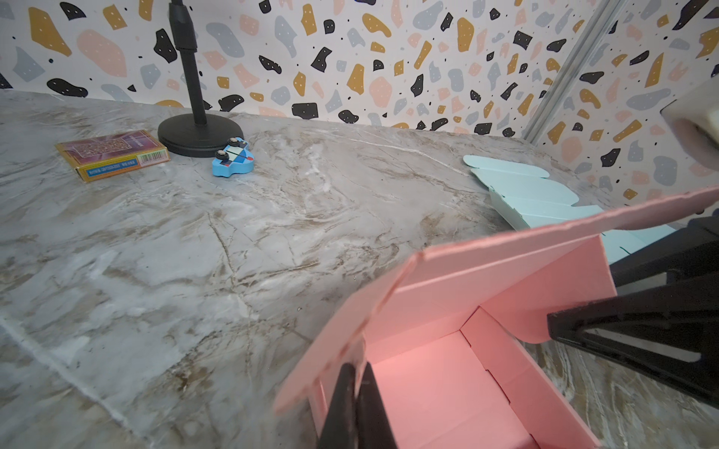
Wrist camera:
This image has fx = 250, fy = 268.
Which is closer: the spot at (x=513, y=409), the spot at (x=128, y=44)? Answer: the spot at (x=513, y=409)
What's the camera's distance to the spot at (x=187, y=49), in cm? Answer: about 31.6 cm
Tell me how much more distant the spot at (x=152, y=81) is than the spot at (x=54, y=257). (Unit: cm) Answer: about 23.6 cm
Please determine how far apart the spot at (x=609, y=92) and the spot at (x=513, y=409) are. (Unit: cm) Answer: about 77.7 cm
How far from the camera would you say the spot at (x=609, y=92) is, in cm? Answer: about 60.4 cm
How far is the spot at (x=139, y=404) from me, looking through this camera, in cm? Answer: about 15.9 cm
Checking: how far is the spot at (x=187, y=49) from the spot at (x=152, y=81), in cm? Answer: about 20.8 cm
